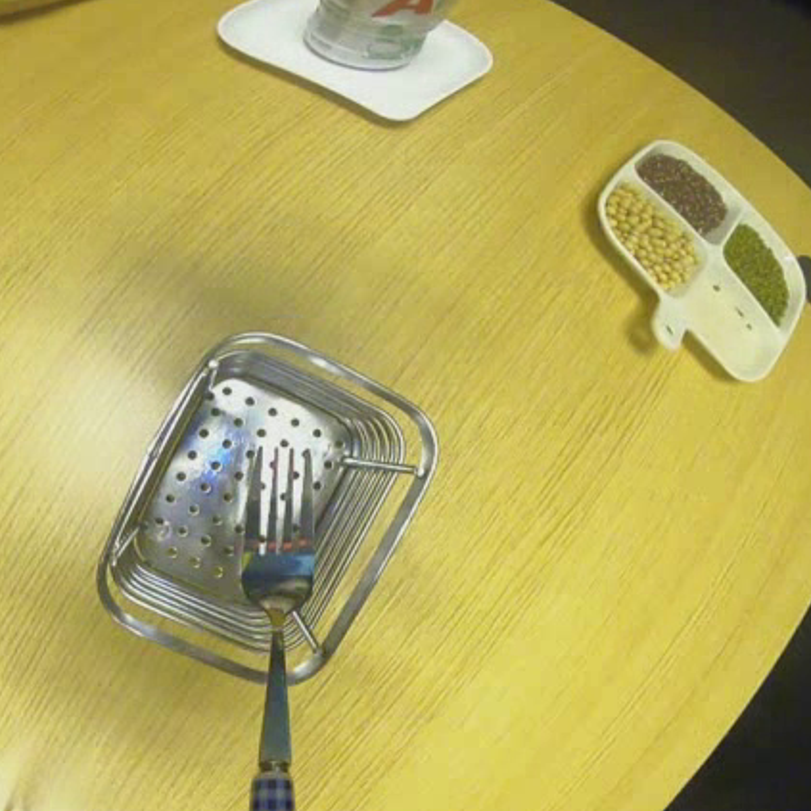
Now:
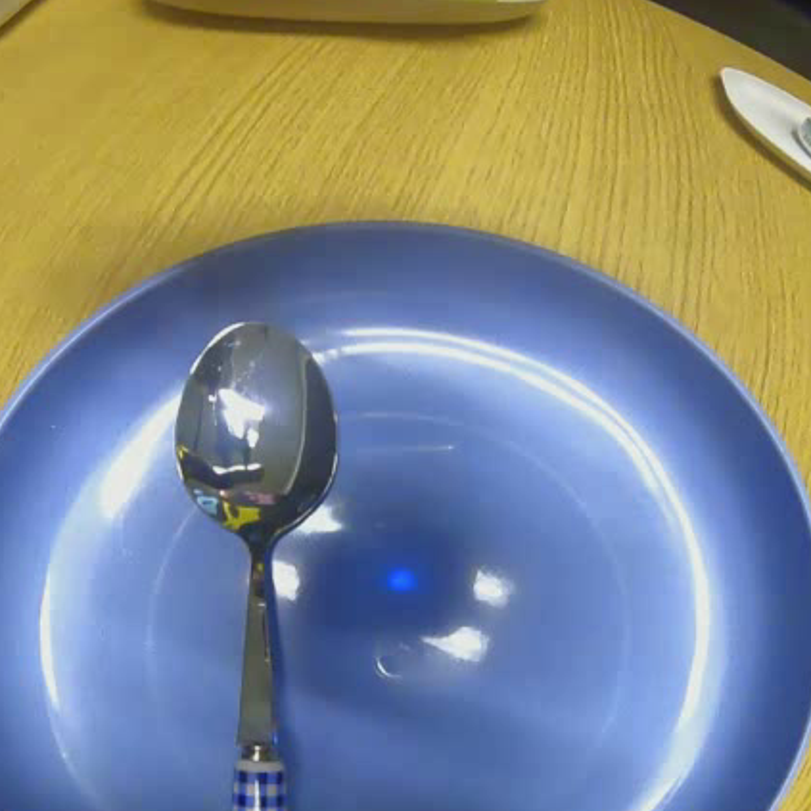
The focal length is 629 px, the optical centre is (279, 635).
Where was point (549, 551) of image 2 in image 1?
out of view
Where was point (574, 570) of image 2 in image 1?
out of view
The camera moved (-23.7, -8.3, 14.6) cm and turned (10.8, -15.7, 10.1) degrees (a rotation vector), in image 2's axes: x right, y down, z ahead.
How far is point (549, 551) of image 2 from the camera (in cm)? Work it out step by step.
Same point in image 1: out of view, so can't triangulate
Depth by eye ≈ 13.6 cm
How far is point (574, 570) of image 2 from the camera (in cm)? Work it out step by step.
Same point in image 1: out of view, so can't triangulate
Depth by eye ≈ 13.6 cm
